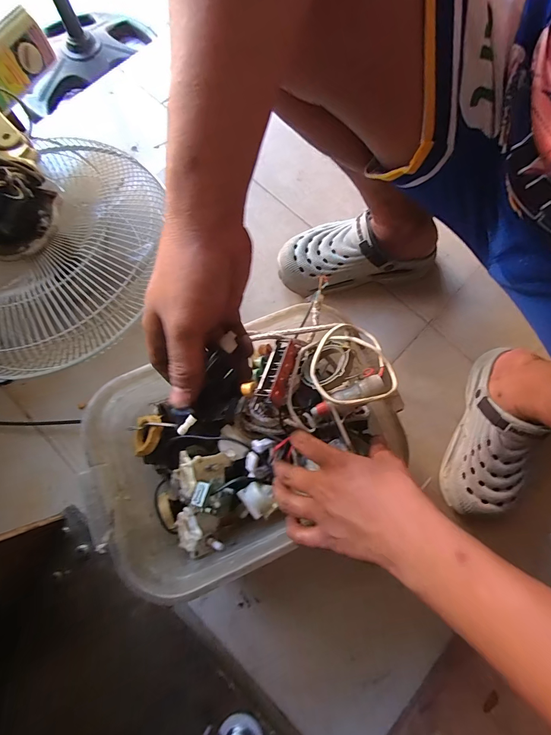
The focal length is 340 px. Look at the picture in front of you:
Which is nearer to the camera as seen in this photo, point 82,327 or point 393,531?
point 393,531

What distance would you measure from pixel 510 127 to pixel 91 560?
0.67 metres

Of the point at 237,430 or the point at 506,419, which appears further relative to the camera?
the point at 506,419

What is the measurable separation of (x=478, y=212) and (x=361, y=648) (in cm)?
60.8

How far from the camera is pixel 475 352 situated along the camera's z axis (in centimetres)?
60.5

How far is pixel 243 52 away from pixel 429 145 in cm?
19.0

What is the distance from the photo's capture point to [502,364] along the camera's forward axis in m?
0.53

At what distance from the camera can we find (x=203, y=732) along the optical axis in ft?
1.36

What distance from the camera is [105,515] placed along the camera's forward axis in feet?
1.13

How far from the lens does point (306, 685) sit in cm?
48.6

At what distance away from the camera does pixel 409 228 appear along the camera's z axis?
1.705 ft

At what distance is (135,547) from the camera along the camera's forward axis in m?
0.36

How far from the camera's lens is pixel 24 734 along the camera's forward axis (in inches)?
17.53

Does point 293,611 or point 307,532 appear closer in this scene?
point 307,532

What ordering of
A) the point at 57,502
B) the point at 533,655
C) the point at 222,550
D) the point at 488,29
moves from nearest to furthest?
the point at 533,655, the point at 488,29, the point at 222,550, the point at 57,502

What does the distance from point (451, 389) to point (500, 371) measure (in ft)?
0.29

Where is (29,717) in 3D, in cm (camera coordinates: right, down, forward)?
(-32.6, 46.5, 45.0)

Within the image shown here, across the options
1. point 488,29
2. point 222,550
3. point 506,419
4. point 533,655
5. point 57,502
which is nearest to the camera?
point 533,655

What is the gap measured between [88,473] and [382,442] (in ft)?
1.03

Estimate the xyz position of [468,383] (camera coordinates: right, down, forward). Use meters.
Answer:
(0.328, 0.028, 0.574)

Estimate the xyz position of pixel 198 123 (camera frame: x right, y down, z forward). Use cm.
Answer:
(-4.5, -14.2, 19.7)

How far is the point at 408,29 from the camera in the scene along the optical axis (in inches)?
10.41

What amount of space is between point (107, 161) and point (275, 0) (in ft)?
1.97
